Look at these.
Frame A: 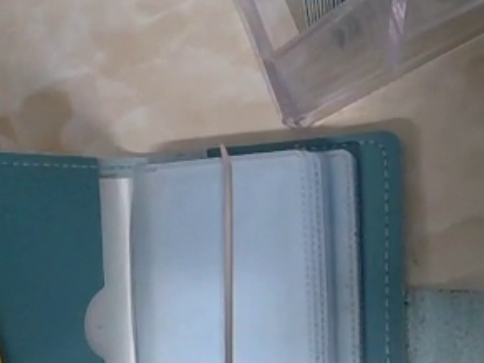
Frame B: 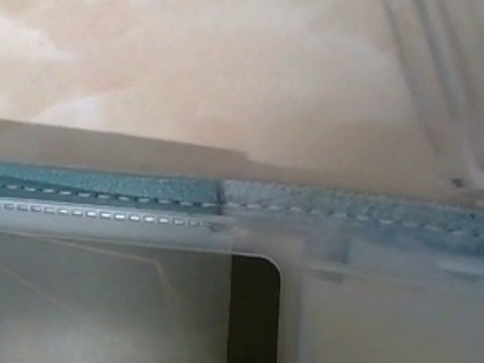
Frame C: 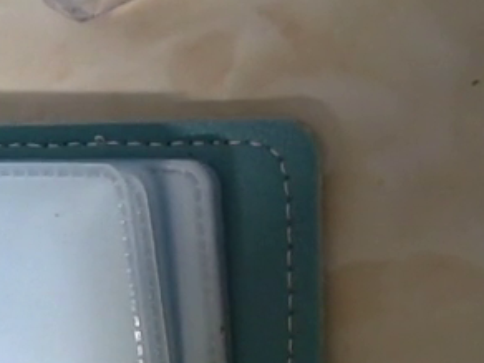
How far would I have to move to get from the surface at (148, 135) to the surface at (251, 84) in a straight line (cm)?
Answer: Approximately 1.5 cm
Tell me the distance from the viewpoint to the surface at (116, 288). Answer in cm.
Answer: Approximately 8.4 cm
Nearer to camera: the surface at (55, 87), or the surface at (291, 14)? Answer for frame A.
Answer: The surface at (291, 14)
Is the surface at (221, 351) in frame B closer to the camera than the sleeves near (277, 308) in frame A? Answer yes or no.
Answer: Yes
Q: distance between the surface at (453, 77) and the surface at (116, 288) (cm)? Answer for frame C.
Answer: Approximately 4.8 cm
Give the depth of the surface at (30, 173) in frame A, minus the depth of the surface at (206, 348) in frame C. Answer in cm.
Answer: 10.8 cm
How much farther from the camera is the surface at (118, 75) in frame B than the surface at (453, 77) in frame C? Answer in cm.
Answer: 2.1 cm
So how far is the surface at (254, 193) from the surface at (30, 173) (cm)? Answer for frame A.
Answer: Approximately 6.7 cm
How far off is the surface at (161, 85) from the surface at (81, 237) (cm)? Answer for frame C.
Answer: Approximately 2.2 cm
